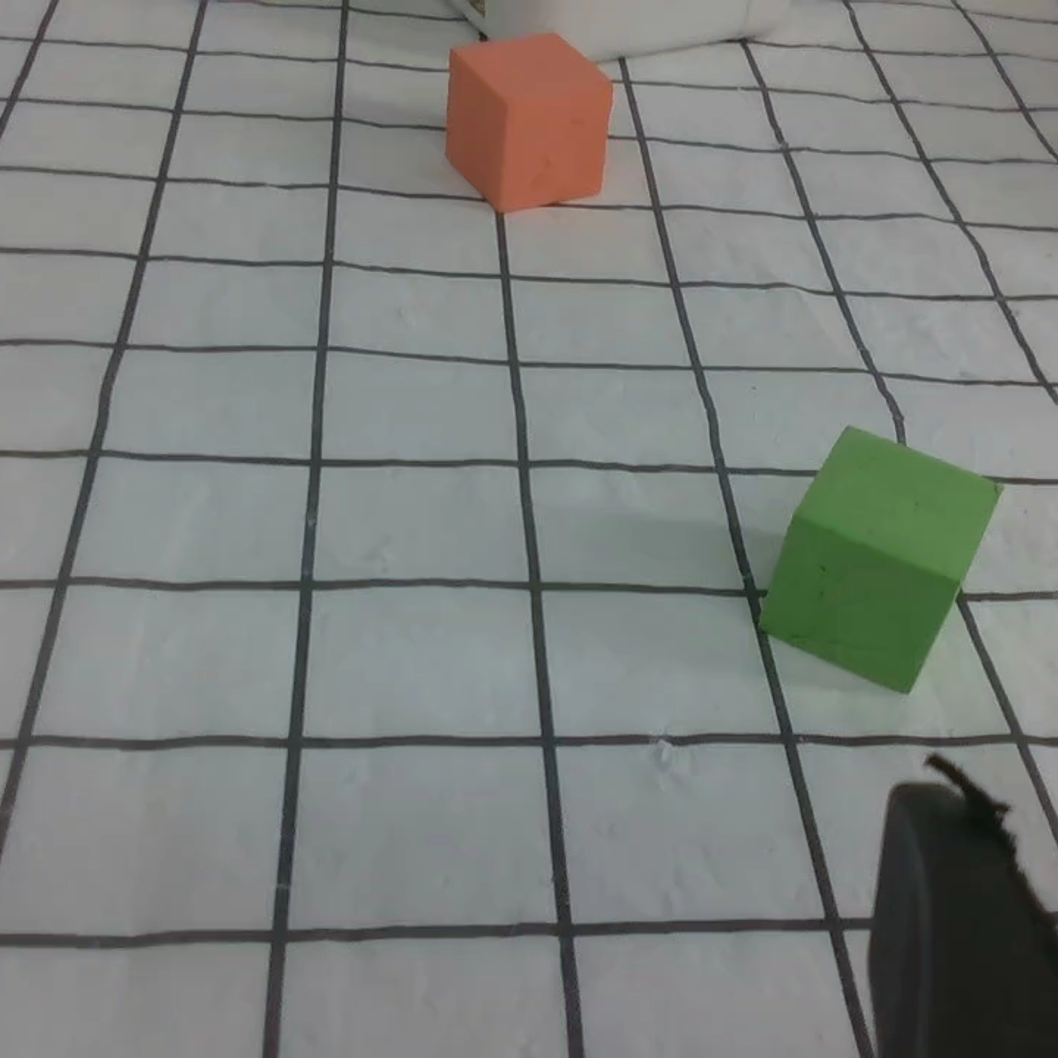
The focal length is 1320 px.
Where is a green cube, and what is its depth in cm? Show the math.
Position in the image: (880, 559)
Edges: (832, 665), (918, 451)
Span in the image = √((918 - 832)² + (665 - 451)²) = 231 px
True span ≈ 4.7 cm
Depth = focal length · true span / span in the image = 1320 · 4.7 / 231 = 26.9 cm
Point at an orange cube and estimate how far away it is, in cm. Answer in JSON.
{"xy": [528, 121], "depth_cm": 37.0}
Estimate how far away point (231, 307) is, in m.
0.34
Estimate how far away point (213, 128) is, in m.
0.40
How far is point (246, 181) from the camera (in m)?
0.38
